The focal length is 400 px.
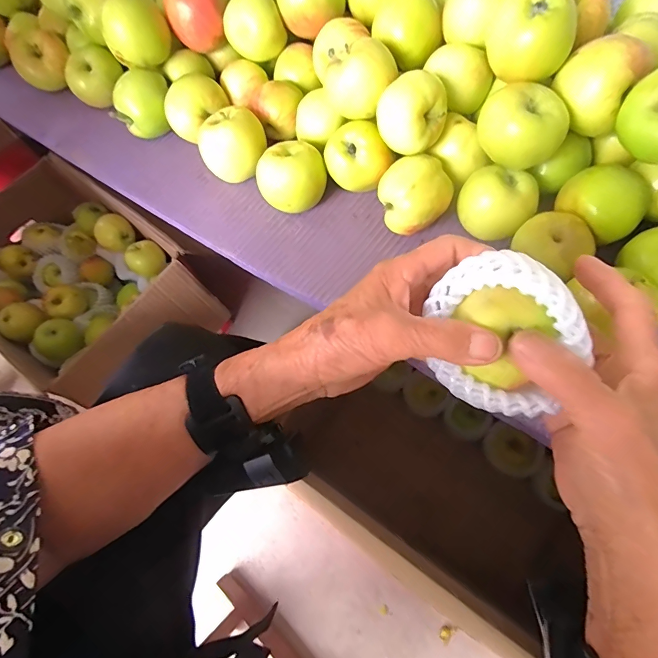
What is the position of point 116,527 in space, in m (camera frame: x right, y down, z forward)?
(-0.144, 0.135, 0.274)

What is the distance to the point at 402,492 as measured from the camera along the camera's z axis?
74.4 centimetres

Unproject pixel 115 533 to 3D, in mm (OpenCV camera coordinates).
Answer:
(-148, 142, 280)

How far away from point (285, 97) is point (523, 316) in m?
0.34

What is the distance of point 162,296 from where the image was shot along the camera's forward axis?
0.63m

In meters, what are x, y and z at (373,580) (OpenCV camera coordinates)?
(0.071, 0.404, 0.650)

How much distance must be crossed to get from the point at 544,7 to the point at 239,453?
0.38 m

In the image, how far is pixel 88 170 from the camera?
1.533ft

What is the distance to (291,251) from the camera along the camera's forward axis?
0.40 metres

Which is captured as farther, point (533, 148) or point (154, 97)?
point (154, 97)

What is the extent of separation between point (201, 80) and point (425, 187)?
0.896ft

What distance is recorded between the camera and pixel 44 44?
504mm

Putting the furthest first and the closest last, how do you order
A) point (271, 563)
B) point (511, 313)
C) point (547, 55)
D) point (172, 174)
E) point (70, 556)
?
point (271, 563) → point (172, 174) → point (547, 55) → point (70, 556) → point (511, 313)

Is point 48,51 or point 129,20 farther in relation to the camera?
point 48,51

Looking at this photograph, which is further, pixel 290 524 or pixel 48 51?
pixel 290 524

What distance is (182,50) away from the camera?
451mm

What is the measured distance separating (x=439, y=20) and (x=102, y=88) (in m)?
0.39

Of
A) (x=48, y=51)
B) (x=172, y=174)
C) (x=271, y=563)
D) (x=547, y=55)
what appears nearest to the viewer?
(x=547, y=55)

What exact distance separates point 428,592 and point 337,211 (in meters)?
0.60

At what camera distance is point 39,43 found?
0.50m

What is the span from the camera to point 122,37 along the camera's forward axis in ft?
1.35

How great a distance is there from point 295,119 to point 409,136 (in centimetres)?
14.4

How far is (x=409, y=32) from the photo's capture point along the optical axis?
35.8cm
